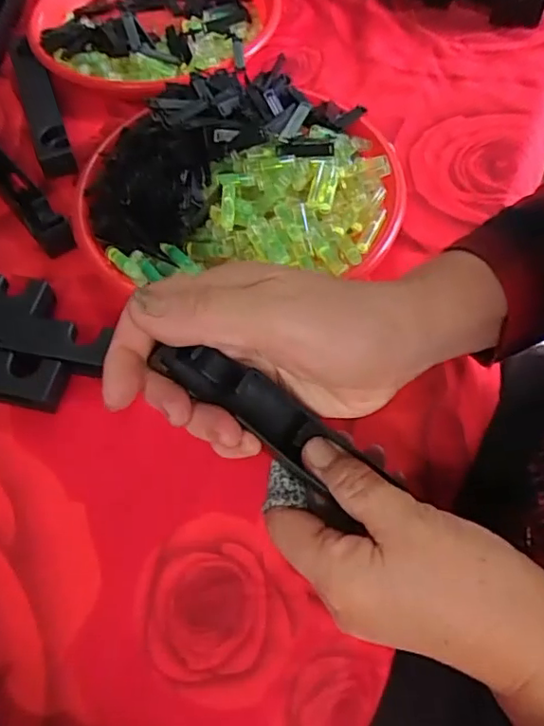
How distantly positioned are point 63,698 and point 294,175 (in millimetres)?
371

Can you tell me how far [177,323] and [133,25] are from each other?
1.451 feet

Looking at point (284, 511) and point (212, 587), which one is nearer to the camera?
point (284, 511)

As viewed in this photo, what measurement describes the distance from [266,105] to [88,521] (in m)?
0.340

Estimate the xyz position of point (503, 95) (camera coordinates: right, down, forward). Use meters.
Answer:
(0.218, -0.253, 0.544)

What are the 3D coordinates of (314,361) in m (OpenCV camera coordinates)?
(0.016, -0.001, 0.227)

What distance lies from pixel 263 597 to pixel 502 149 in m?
0.419

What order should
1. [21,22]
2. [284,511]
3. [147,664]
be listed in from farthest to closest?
[21,22]
[147,664]
[284,511]

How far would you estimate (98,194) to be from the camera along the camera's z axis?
43.8 cm

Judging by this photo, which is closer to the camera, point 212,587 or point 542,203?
point 542,203

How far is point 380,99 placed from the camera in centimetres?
54.2

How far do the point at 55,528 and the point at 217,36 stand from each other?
470mm

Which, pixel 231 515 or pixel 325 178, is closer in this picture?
pixel 231 515

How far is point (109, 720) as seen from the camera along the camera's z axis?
1.011ft

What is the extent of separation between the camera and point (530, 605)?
8.87 inches

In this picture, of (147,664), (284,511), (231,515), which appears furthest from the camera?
(231,515)

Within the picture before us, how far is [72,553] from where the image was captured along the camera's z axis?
1.148 feet

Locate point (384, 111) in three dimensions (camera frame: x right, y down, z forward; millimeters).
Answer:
(104, -235, 534)

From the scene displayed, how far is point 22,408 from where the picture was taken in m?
0.394

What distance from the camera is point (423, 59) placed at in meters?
0.572

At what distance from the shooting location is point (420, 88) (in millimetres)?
551

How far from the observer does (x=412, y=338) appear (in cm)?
24.2

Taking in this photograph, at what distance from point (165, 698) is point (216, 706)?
0.028 metres
